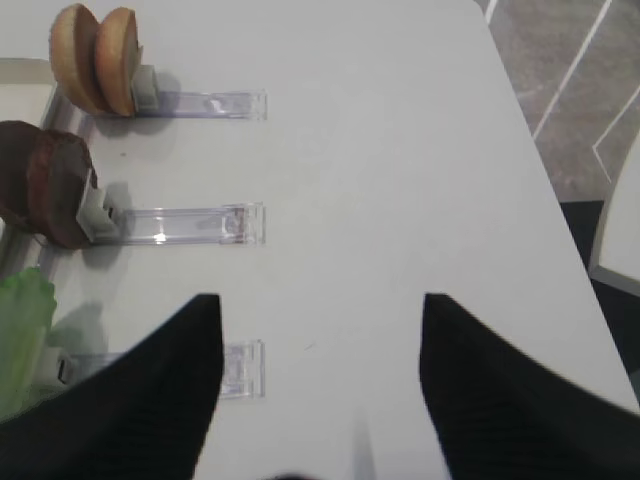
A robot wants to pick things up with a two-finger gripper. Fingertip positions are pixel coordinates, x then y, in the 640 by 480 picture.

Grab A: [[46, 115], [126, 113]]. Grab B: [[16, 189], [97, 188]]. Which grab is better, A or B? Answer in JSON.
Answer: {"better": "B", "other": "misses"}

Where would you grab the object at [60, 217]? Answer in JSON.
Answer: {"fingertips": [[17, 176], [103, 179]]}

